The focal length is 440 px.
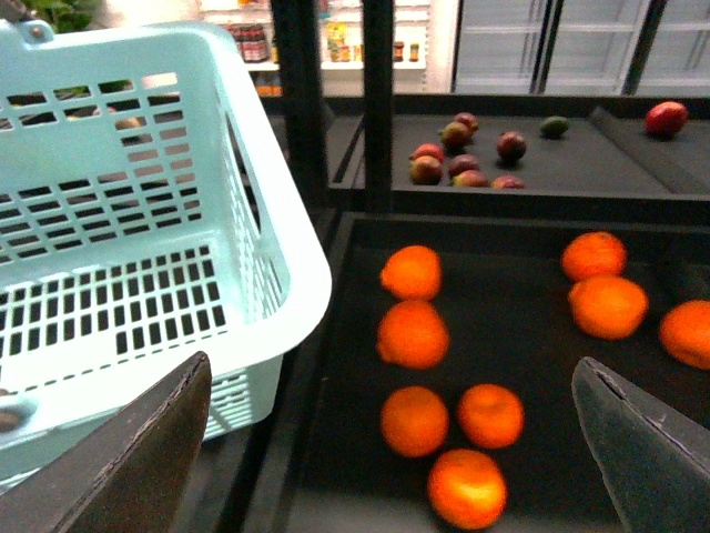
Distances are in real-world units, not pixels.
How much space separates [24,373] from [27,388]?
0.014m

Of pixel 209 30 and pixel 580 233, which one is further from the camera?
pixel 580 233

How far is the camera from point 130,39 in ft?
1.006

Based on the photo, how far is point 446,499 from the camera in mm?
413

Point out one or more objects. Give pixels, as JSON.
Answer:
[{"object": "bottles", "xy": [250, 43]}]

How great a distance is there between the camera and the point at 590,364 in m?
0.095

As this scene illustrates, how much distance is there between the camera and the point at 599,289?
2.056 ft

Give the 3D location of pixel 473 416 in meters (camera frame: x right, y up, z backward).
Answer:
(0.131, -0.161, -0.490)

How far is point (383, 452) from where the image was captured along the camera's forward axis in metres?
0.491

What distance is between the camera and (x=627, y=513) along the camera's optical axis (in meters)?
0.083

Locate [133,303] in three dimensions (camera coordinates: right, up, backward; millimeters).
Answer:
(-198, -28, -393)

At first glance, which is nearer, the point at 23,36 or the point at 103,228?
the point at 23,36

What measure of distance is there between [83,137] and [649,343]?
0.722 m

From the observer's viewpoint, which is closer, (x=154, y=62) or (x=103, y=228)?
(x=154, y=62)

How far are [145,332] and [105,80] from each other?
0.199m

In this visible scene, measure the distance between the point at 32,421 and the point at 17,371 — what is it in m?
0.268

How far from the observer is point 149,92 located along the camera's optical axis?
33.3cm

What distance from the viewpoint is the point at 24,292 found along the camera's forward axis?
39.6 cm
